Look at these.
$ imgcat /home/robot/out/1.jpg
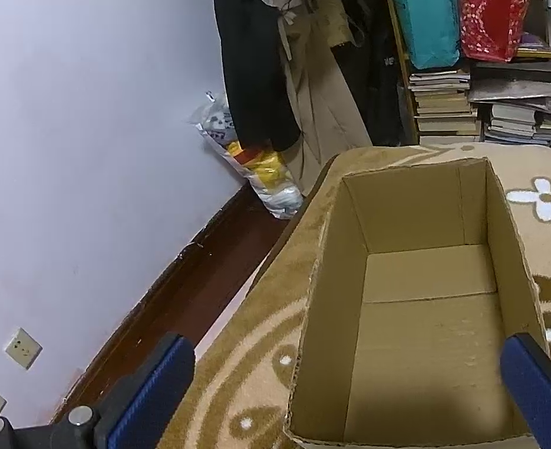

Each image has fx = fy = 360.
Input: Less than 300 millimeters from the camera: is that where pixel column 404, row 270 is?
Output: No
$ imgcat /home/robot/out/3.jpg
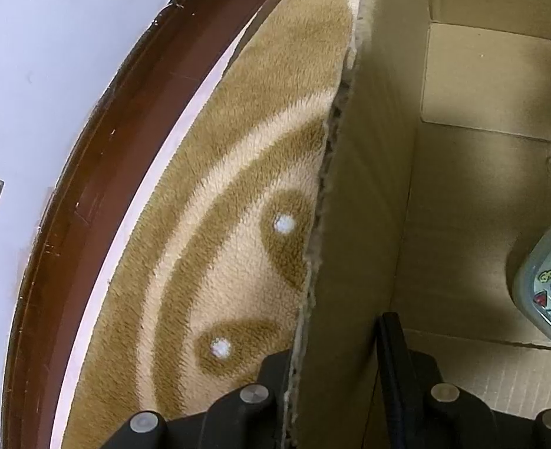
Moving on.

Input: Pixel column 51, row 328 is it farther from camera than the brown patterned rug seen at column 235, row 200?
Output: Yes
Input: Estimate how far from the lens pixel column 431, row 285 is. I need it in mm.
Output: That's 143 millimeters.
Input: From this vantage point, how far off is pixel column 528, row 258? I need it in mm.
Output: Approximately 117 millimeters.
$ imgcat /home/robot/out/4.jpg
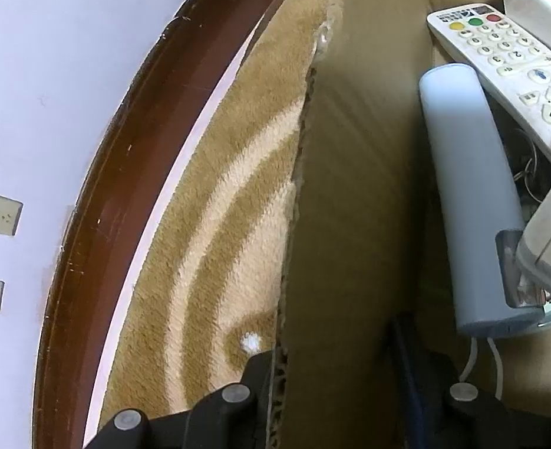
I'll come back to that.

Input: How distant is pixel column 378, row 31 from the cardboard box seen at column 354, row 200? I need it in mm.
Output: Around 59 millimeters, point to point.
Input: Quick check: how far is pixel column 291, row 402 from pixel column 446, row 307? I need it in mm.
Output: About 96 millimeters, straight-line.
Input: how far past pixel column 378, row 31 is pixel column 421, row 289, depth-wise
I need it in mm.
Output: About 40 millimeters.
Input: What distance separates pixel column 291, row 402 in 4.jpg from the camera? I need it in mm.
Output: 69 millimeters, roughly.
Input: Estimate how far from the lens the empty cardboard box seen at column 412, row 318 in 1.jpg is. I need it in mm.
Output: The camera is 314 millimeters from the empty cardboard box seen at column 412, row 318 in 1.jpg.
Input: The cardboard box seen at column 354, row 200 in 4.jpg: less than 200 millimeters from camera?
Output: Yes
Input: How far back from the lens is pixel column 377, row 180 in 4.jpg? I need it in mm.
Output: 103 millimeters or so.
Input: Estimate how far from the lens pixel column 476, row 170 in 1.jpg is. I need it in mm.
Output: Roughly 287 millimeters.
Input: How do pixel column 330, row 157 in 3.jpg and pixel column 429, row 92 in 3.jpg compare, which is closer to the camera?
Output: Pixel column 330, row 157 in 3.jpg, I think.
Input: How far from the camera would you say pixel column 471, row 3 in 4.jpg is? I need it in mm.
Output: It's roughly 151 millimeters from the lens.
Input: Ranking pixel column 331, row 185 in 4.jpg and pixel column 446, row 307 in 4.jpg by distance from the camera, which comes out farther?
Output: Pixel column 446, row 307 in 4.jpg, it's more distant.
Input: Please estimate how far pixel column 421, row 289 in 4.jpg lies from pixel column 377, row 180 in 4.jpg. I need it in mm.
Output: I get 65 millimeters.
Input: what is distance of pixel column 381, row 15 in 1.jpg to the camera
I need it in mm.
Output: The camera is 1027 millimeters from pixel column 381, row 15 in 1.jpg.
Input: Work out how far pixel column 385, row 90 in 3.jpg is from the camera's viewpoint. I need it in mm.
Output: That's 88 millimeters.
